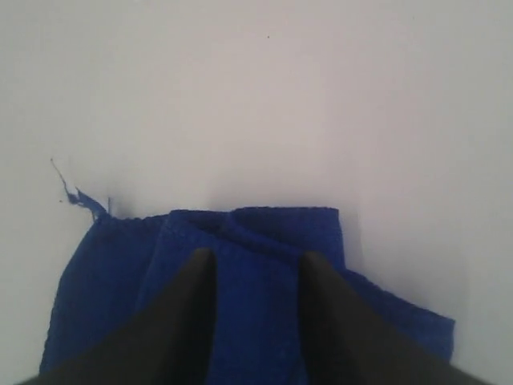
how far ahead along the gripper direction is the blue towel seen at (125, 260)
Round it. 4 cm.
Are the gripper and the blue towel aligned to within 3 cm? No.
